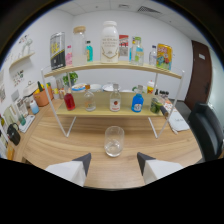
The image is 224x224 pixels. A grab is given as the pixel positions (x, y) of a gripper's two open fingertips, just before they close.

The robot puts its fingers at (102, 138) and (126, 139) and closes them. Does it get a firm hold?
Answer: Yes

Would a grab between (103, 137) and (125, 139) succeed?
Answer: Yes

